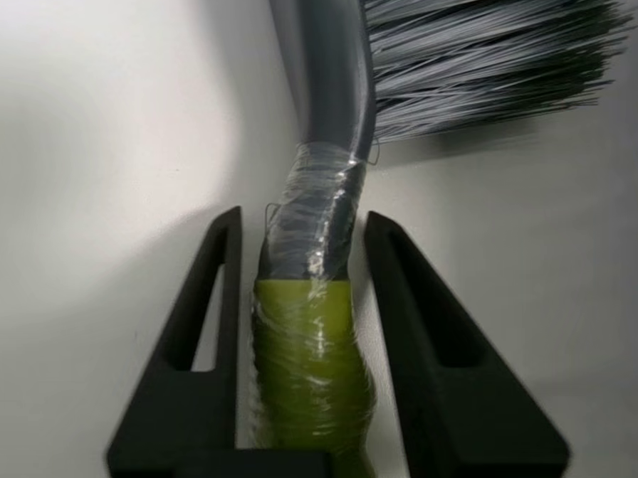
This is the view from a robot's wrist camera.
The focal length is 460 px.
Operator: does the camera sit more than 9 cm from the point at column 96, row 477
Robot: Yes
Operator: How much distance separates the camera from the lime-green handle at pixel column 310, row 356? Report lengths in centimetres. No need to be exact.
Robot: Around 9 cm
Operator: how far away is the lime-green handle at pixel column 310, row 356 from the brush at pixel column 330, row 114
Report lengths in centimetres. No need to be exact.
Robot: Around 5 cm
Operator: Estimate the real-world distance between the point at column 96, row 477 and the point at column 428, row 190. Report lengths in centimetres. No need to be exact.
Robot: Around 12 cm
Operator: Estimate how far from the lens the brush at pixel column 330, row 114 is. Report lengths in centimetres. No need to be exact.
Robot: Around 10 cm
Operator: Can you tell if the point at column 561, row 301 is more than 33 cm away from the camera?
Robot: No
